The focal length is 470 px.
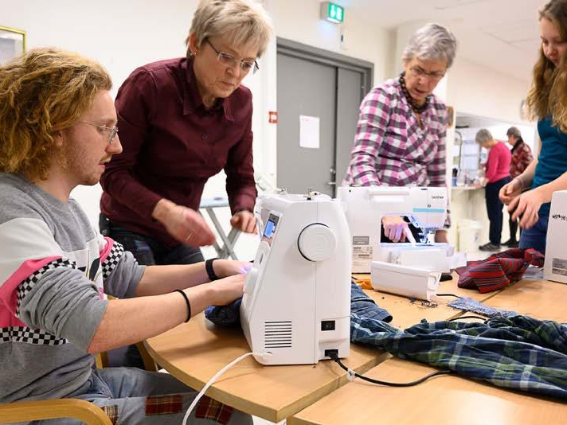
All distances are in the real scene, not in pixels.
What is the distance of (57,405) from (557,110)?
181 cm

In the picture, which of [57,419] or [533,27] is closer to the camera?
[57,419]

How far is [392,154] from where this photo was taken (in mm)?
2040

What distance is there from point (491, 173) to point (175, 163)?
6245 millimetres

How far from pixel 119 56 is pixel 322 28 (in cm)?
218

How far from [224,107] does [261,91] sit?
2524 millimetres

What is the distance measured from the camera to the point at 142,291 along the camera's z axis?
1.24 meters

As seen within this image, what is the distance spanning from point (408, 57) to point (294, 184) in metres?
2.70

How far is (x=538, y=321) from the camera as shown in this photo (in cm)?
98

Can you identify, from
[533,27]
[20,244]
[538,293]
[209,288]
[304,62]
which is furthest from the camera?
[533,27]

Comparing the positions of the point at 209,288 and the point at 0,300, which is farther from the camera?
the point at 209,288

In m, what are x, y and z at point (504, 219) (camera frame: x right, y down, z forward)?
(3.51, 0.11, 7.69)

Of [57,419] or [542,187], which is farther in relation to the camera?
[542,187]

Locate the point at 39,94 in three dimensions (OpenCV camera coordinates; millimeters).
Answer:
(-486, -235, 910)

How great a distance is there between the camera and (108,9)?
296 centimetres

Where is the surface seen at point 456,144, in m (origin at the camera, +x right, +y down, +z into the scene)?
(2.63, -1.04, 7.32)

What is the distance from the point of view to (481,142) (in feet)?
23.6

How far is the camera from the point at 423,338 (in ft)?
3.09

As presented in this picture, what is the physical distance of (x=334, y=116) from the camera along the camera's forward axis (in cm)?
497

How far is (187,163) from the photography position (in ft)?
4.92

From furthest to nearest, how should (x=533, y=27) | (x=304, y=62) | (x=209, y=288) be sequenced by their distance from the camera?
(x=533, y=27) > (x=304, y=62) > (x=209, y=288)

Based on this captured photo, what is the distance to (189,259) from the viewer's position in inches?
60.4

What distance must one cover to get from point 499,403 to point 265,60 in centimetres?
356
